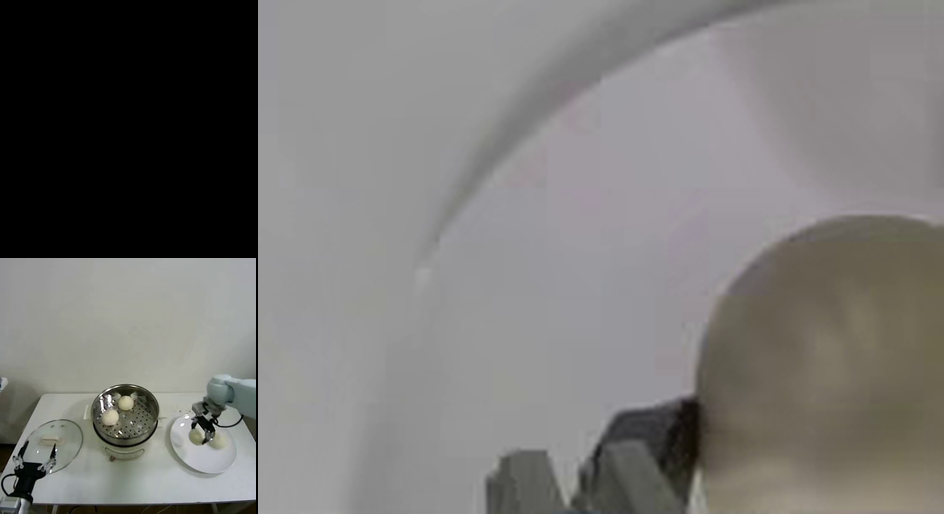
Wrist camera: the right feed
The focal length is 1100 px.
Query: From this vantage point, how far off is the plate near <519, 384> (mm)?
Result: 341 mm
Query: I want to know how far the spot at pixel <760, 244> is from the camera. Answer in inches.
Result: 12.7 in
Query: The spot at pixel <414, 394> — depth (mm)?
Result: 341 mm
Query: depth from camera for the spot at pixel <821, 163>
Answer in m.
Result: 0.312 m
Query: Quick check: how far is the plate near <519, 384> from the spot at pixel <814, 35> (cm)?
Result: 13.5 cm
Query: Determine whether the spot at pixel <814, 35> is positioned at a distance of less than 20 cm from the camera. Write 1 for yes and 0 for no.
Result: 0
